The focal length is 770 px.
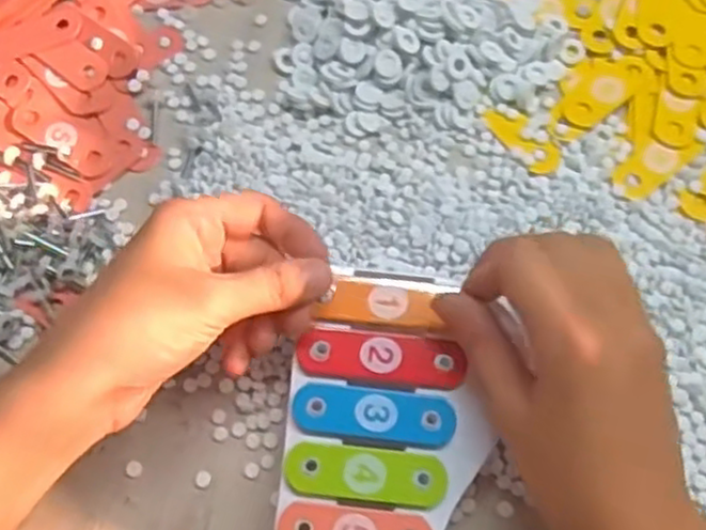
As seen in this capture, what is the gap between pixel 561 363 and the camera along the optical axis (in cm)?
30.3

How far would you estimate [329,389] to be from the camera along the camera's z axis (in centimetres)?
36.4

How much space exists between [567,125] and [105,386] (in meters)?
0.300

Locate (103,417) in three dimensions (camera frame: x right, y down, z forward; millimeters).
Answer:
(-105, 64, 317)

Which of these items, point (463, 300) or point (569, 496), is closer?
point (569, 496)

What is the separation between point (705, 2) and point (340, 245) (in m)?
0.272

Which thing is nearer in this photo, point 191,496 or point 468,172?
point 191,496

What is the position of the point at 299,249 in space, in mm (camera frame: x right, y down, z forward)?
(-26, -7, 368)

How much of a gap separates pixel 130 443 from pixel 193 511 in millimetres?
47

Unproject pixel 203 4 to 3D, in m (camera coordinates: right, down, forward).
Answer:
(-0.094, -0.163, 0.475)

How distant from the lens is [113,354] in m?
0.307

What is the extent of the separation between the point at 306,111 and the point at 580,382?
233 millimetres

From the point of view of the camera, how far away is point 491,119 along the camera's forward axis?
45.3cm

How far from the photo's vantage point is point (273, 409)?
1.290 feet

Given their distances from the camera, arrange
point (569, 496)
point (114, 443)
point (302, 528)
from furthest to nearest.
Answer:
point (114, 443)
point (302, 528)
point (569, 496)

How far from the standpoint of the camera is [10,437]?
0.294 meters

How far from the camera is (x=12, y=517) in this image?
1.037ft

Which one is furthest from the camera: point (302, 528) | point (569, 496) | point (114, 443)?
point (114, 443)

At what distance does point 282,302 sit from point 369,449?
79mm

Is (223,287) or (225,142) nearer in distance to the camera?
(223,287)

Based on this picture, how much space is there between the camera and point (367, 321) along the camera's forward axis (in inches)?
14.98

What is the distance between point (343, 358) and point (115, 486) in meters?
0.131

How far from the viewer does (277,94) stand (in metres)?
0.454
